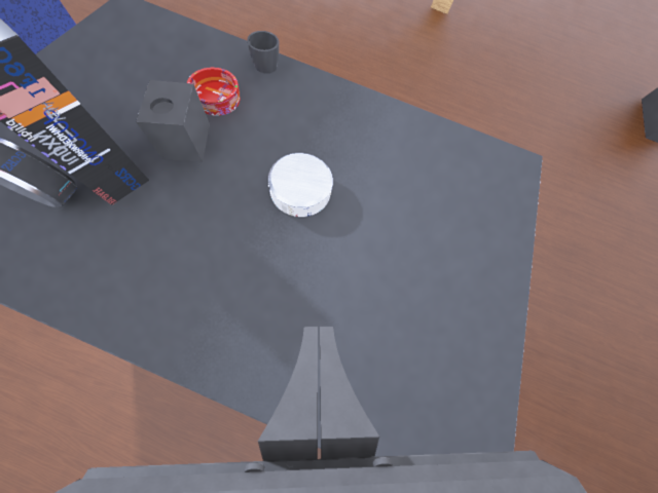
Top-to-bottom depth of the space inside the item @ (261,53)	3.6 cm
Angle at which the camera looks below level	68 deg
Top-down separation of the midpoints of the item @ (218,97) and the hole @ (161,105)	10.2 cm
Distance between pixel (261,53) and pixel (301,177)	23.9 cm
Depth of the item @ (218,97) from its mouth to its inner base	2.1 cm
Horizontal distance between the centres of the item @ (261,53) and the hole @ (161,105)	21.1 cm
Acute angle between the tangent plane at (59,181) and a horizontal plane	87 deg
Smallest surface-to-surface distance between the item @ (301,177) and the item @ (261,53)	19.5 cm
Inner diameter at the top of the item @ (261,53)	4.4 cm
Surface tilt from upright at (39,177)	24 deg
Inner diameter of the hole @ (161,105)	2.7 cm
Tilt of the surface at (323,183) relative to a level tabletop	1 deg
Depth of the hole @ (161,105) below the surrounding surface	0.6 cm
